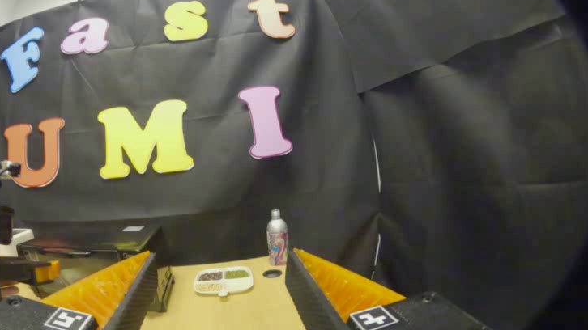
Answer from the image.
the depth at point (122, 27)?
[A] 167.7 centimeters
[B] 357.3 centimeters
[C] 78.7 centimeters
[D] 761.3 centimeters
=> C
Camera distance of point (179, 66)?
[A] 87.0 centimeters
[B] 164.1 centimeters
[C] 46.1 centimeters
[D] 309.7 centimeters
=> A
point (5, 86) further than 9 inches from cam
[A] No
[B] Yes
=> B
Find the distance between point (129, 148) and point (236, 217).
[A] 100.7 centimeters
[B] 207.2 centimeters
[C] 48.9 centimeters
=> C
